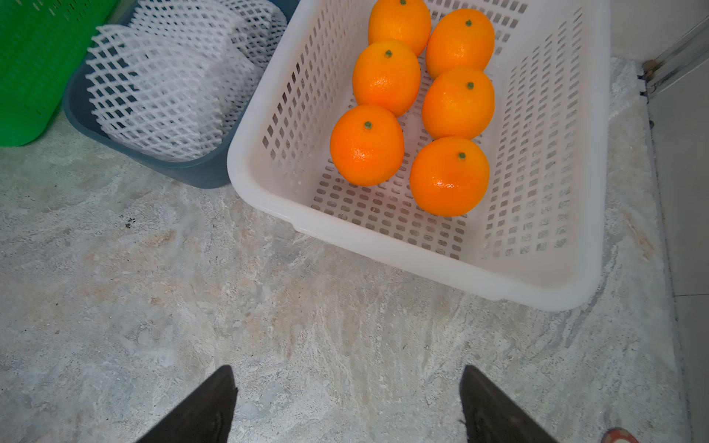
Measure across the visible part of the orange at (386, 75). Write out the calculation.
True size: about 7.1 cm
Edges: (355, 65), (419, 86)
Apparent size = sqrt((419 - 355)^2 + (86 - 65)^2) = 67 px
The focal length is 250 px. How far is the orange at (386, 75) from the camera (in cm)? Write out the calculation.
Depth = focal length * true size / apparent size = 250 * 7.1 / 67 = 26.5 cm
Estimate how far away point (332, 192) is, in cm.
28.1
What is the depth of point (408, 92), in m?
0.267
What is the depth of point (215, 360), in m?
0.238
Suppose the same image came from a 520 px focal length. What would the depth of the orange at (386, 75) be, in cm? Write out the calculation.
Depth = focal length * true size / apparent size = 520 * 7.1 / 67 = 55.1 cm
